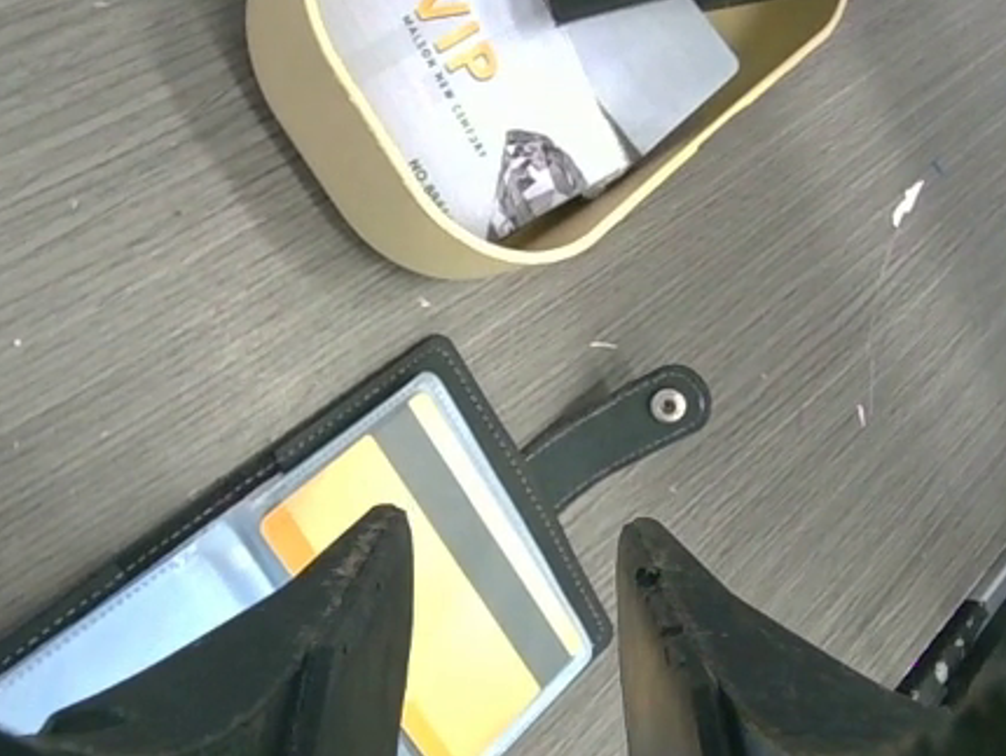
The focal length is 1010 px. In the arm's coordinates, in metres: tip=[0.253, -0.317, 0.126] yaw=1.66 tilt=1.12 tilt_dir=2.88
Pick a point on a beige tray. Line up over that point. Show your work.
Beige tray: pixel (777, 29)
Spot straight below the gripper: (262, 535)
Gap right in the picture ≈ 0.147 m
Gap up in the picture ≈ 0.154 m
Picture right, in the arm's axes = (cos(yaw), sin(yaw)) = (cos(1.66), sin(1.66)) = (-0.089, 0.996)
Picture up, in the arm's axes = (-sin(yaw), cos(yaw)) = (-0.996, -0.089)
Move = gap right × picture right + gap up × picture up = 0.147 × (-0.089, 0.996) + 0.154 × (-0.996, -0.089) = (-0.166, 0.133) m
Goal = tip + move = (0.253, -0.317) + (-0.166, 0.133) = (0.087, -0.184) m
Distance to move = √((-0.166)² + 0.133²) = 0.213 m
Lined up before moving (within 0.02 m)? 0.213 ≥ 0.02, so no
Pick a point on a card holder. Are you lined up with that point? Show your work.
Card holder: pixel (405, 445)
Spot straight below the gripper: (262, 535)
Gap right in the picture ≈ 0.035 m
Gap up in the picture ≈ 0.022 m
Picture right, in the arm's axes = (cos(yaw), sin(yaw)) = (cos(1.66), sin(1.66)) = (-0.089, 0.996)
Picture up, in the arm's axes = (-sin(yaw), cos(yaw)) = (-0.996, -0.089)
Move = gap right × picture right + gap up × picture up = 0.035 × (-0.089, 0.996) + 0.022 × (-0.996, -0.089) = (-0.025, 0.033) m
Goal = tip + move = (0.253, -0.317) + (-0.025, 0.033) = (0.228, -0.284) m
Distance to move = √((-0.025)² + 0.033²) = 0.041 m
Lined up (within 0.02 m)? 0.041 ≥ 0.02, so no
